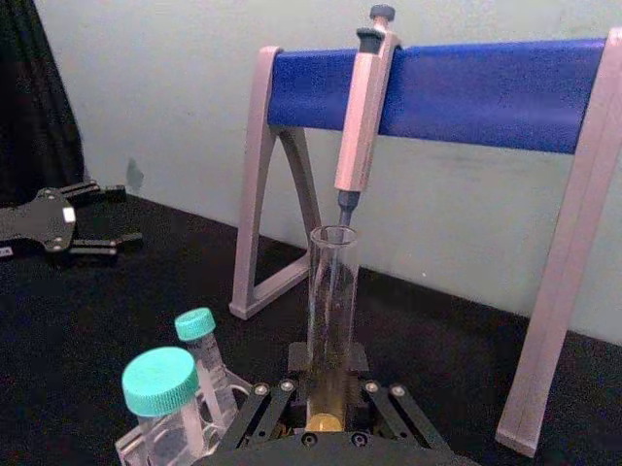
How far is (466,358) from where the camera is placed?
0.355 meters

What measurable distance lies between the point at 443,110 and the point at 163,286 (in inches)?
15.21

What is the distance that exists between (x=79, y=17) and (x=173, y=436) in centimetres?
82.3

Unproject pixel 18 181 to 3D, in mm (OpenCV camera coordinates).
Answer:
(-678, -123, 888)

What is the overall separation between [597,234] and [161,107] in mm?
654

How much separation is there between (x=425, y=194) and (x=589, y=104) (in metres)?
0.218

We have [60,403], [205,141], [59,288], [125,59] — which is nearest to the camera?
[60,403]

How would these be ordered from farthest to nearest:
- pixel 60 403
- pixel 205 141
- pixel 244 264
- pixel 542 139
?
1. pixel 205 141
2. pixel 244 264
3. pixel 60 403
4. pixel 542 139

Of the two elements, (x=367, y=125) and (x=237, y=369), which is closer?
(x=367, y=125)

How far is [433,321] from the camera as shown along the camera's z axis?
408mm

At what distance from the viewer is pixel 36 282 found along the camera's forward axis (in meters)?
0.497

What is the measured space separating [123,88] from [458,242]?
25.82 inches

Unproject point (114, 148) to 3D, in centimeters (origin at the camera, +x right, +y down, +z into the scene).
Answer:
(-41.6, -18.3, 81.4)

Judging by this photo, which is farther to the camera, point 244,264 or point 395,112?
point 244,264

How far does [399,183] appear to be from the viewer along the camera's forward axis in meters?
0.449

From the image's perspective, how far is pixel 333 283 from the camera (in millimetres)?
124

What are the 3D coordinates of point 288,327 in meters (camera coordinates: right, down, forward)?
(-0.022, 0.101, 0.409)

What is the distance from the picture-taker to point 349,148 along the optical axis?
0.961 feet

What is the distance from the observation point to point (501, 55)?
250 millimetres

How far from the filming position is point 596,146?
8.74 inches

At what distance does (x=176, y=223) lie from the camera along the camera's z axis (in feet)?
2.216

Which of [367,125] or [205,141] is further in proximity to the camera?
[205,141]

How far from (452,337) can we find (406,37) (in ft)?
1.011
